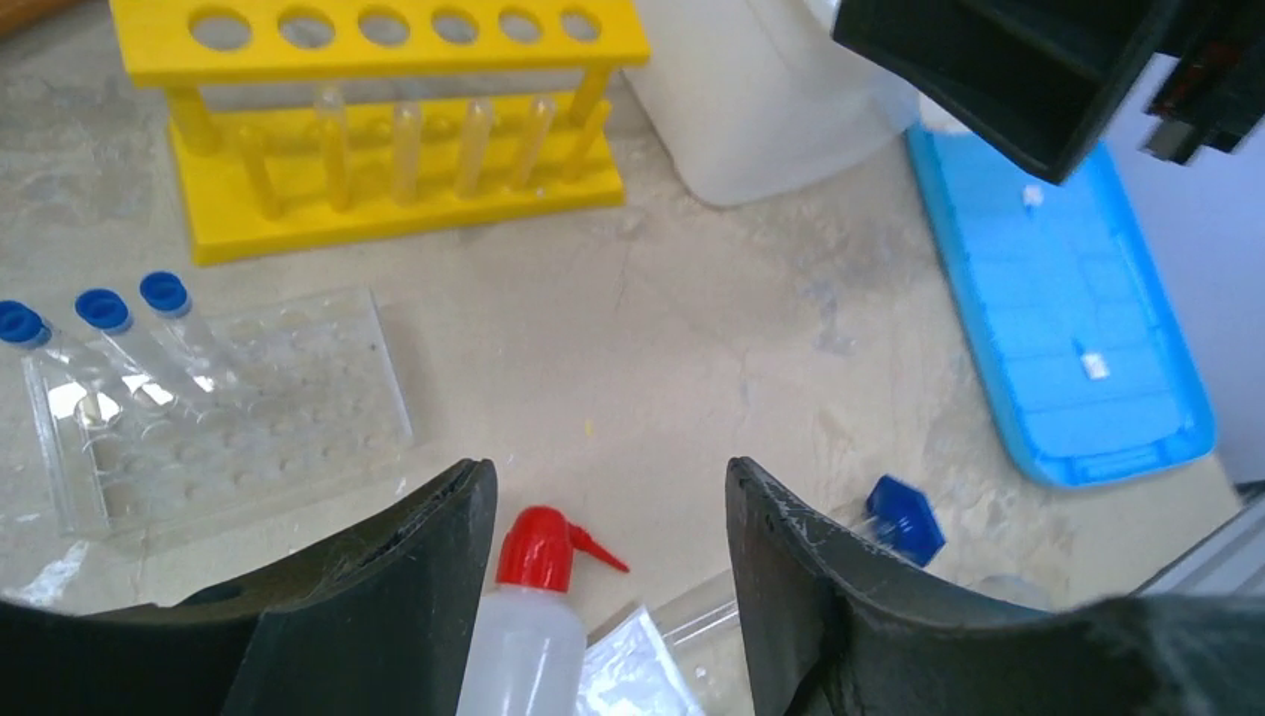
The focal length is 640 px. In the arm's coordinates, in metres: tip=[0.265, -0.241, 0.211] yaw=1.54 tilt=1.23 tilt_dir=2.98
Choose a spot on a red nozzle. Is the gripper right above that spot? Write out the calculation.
Red nozzle: pixel (542, 540)
Spot straight below the gripper: (487, 543)
Offset right in the picture ≈ 0.018 m
Offset up in the picture ≈ -0.002 m
Picture right, in the arm's axes = (cos(yaw), sin(yaw)) = (cos(1.54), sin(1.54)) = (0.031, 1.000)
Picture up, in the arm's axes = (-sin(yaw), cos(yaw)) = (-1.000, 0.031)
Move = offset right × picture right + offset up × picture up = 0.018 × (0.031, 1.000) + (-0.002) × (-1.000, 0.031) = (0.003, 0.018) m
Target = tip + move = (0.265, -0.241) + (0.003, 0.018) = (0.268, -0.223) m
Distance to move = √(0.003² + 0.018²) = 0.018 m
Lined up (within 0.02 m)? 0.018 < 0.02, so yes
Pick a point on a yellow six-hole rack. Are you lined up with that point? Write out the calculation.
Yellow six-hole rack: pixel (305, 178)
Spot straight below the gripper: (487, 543)
Offset right in the picture ≈ -0.111 m
Offset up in the picture ≈ 0.175 m
Picture right, in the arm's axes = (cos(yaw), sin(yaw)) = (cos(1.54), sin(1.54)) = (0.031, 1.000)
Picture up, in the arm's axes = (-sin(yaw), cos(yaw)) = (-1.000, 0.031)
Move = offset right × picture right + offset up × picture up = -0.111 × (0.031, 1.000) + 0.175 × (-1.000, 0.031) = (-0.178, -0.106) m
Target = tip + move = (0.265, -0.241) + (-0.178, -0.106) = (0.087, -0.347) m
Distance to move = √((-0.178)² + (-0.106)²) = 0.207 m
Lined up (within 0.02 m)? 0.207 ≥ 0.02, so no
